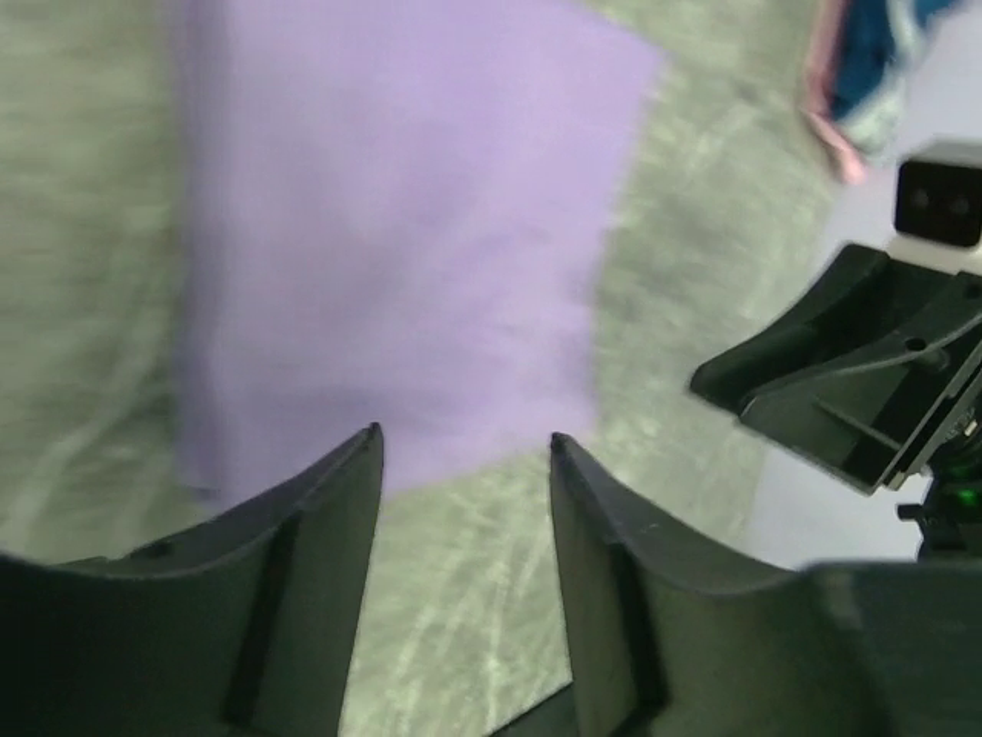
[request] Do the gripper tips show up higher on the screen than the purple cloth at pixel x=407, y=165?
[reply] no
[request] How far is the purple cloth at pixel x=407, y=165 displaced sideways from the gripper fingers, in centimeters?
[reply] 2.9 centimeters to the left
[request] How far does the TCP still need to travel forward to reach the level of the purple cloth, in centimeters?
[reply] roughly 14.1 centimeters
